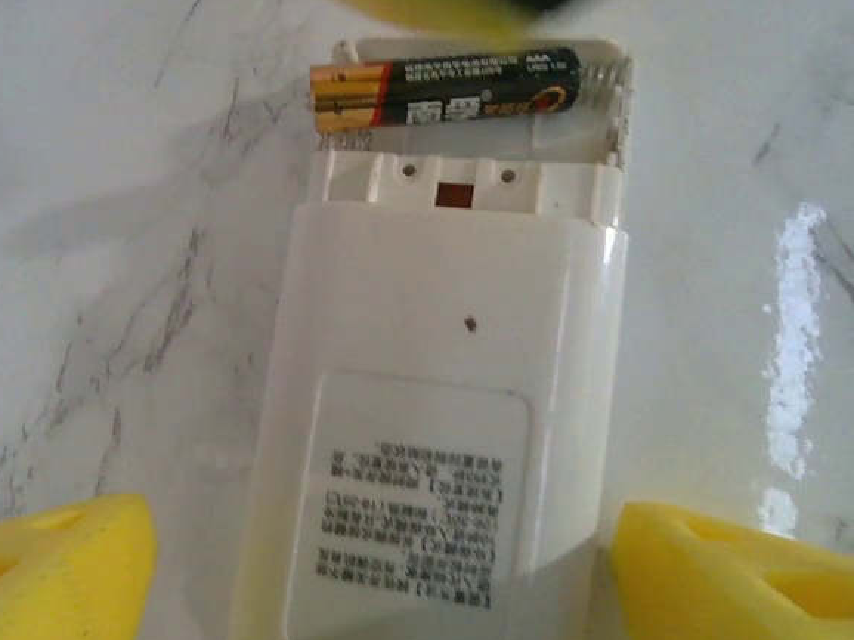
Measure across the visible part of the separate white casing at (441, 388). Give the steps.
True size ≈ 5.2 cm
Edges: (269, 370), (610, 406)
Size in pixels = √((610 − 269)² + (406 − 370)²) = 343 px
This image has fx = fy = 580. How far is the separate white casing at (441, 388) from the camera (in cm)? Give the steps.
Distance = focal length × true size ÷ size in pixels = 580 × 5.2 ÷ 343 = 8.8 cm
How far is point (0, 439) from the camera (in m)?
0.120
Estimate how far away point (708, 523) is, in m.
0.082
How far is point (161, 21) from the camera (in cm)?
12.2
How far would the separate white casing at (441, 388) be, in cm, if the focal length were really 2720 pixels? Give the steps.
Distance = focal length × true size ÷ size in pixels = 2720 × 5.2 ÷ 343 = 41.2 cm
